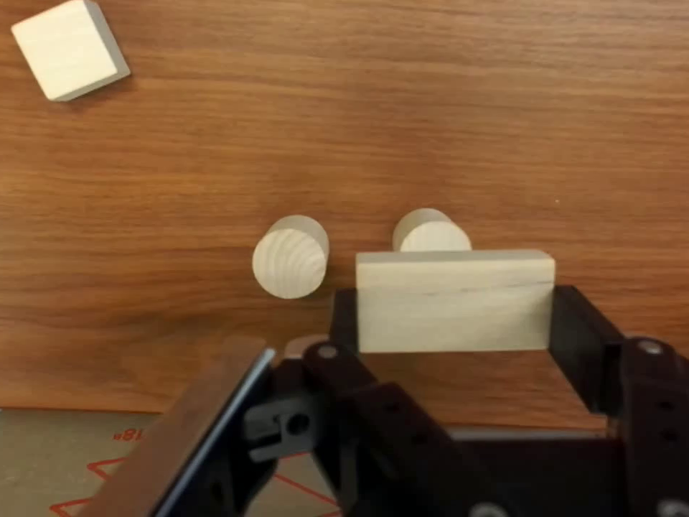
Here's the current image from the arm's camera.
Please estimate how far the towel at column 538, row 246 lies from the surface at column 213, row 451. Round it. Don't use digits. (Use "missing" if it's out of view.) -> missing
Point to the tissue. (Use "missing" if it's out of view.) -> missing
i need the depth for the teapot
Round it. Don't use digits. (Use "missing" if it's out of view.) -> missing
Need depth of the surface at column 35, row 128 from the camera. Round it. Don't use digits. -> Twenty-two centimetres.
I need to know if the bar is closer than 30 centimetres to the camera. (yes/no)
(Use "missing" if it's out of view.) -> Yes.
